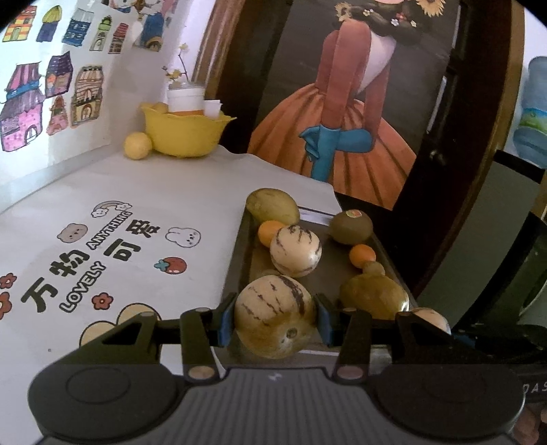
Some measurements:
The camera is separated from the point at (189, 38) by 47.8 cm.
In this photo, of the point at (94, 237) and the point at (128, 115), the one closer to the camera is the point at (94, 237).
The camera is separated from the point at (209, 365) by 6.1 cm.
